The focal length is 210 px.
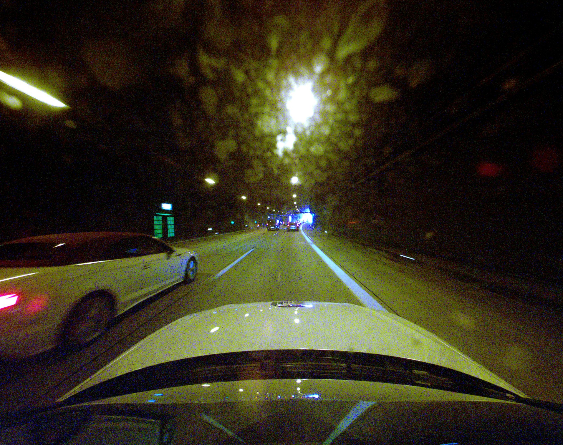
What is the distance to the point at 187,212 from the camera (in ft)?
72.8

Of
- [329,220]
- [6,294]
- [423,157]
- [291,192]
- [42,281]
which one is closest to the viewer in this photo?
[6,294]

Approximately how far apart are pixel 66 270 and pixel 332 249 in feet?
33.3

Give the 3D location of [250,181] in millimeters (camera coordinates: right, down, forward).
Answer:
(-2960, -3370, 17996)

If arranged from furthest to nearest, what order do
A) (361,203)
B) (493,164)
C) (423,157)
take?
(361,203)
(423,157)
(493,164)

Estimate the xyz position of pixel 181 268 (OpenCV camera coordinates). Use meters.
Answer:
(-2.40, 1.08, 4.86)

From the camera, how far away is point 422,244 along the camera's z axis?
835 centimetres

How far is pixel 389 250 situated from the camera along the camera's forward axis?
31.1 feet

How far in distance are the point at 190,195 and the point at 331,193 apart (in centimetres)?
1514

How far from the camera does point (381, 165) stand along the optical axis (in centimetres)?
1069

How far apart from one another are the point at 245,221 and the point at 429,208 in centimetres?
4219

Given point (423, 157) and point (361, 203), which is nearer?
point (423, 157)

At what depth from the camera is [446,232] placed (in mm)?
6988

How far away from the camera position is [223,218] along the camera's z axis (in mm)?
33446

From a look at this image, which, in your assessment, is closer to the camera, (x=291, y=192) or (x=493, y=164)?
(x=493, y=164)

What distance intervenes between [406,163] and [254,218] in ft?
159

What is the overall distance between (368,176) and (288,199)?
21.9 m

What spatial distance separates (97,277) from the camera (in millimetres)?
2791

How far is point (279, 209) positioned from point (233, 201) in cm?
3130

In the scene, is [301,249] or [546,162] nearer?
[546,162]

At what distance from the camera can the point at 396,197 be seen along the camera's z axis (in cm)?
1015

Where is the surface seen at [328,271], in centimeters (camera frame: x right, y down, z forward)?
(127, 148, 626)

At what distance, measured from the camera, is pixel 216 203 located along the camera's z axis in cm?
3021
